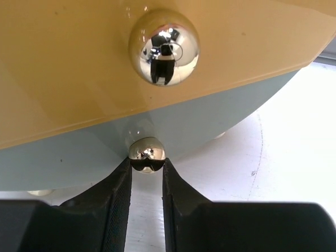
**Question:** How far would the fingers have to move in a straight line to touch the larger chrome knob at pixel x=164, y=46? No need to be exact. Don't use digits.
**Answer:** nine centimetres

